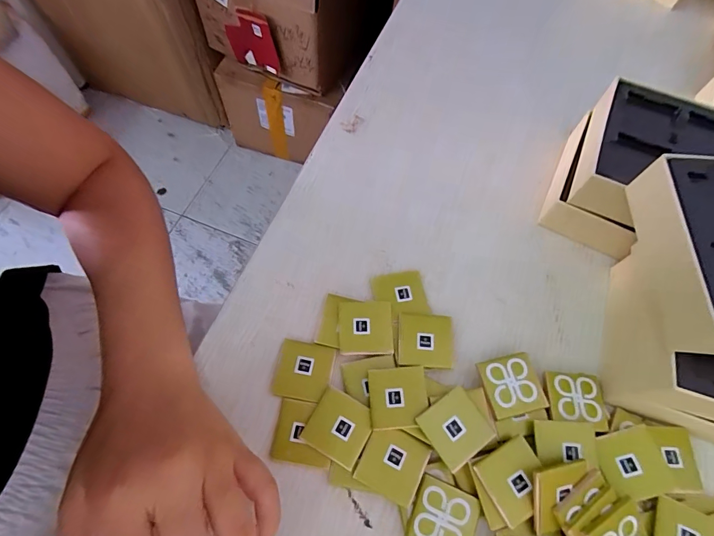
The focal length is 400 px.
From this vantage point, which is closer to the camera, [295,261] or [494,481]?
[494,481]

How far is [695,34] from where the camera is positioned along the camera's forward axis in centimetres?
46.2

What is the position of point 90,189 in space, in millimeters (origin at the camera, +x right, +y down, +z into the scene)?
(-191, -56, 288)

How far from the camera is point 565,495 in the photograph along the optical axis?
22.2cm

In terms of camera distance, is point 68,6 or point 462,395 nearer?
point 462,395

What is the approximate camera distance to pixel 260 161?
47.26 inches

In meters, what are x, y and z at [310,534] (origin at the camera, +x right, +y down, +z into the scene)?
(-0.027, 0.153, 0.230)

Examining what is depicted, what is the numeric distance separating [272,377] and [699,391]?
237 mm

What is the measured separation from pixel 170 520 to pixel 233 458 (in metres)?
0.040

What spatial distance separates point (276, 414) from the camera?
0.251 meters

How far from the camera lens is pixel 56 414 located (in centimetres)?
33.2

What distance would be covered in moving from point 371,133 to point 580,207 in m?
0.184

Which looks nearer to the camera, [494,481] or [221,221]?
[494,481]

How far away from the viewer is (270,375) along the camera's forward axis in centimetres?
26.0

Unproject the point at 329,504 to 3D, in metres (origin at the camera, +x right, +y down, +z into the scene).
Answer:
(-0.016, 0.139, 0.235)

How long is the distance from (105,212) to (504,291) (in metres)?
0.295

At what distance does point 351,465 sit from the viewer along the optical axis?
0.236 meters

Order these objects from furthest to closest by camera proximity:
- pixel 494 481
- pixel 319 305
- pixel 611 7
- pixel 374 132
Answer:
pixel 611 7
pixel 374 132
pixel 319 305
pixel 494 481

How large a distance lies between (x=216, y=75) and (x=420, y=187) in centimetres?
86.7

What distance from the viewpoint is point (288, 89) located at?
0.996 metres

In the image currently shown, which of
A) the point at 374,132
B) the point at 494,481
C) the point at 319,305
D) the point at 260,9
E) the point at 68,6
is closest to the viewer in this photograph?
the point at 494,481

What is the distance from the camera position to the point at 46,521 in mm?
313

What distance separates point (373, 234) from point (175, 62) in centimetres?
99.1
